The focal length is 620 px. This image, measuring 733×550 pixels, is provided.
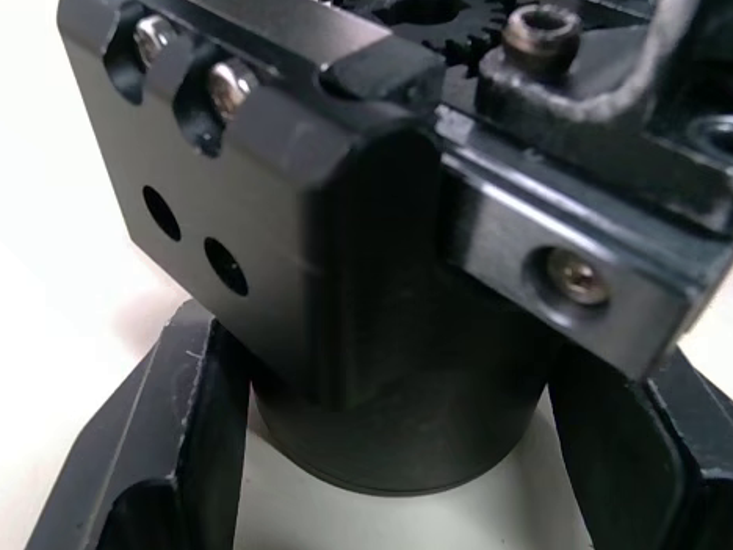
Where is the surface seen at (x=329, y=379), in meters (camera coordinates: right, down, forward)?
(-0.003, 0.009, 0.054)

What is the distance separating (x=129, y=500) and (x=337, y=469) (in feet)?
0.101

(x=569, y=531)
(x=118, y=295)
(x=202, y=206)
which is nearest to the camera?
(x=202, y=206)

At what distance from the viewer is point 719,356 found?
0.344 ft

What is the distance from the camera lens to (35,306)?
106 mm

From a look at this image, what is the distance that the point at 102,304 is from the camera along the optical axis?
0.107m

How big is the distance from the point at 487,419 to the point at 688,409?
2.1 centimetres

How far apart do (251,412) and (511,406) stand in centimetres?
4.1

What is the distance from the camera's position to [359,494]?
0.087 meters

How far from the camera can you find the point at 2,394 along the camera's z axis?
0.313 feet

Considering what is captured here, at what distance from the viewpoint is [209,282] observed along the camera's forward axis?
5.7 cm

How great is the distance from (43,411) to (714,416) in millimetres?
90

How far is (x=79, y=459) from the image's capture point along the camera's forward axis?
0.059m

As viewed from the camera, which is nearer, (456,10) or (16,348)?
(456,10)

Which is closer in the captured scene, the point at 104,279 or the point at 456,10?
the point at 456,10

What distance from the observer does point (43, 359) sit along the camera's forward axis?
9.9 cm

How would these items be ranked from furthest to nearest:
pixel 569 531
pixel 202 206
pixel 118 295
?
pixel 118 295, pixel 569 531, pixel 202 206

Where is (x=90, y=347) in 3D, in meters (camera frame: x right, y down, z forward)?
(-0.046, 0.012, 0.101)

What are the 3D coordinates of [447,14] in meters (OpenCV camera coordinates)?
(0.008, -0.027, 0.063)

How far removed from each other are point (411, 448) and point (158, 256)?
3.7 centimetres

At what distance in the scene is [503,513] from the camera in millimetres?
87

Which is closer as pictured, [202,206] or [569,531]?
[202,206]
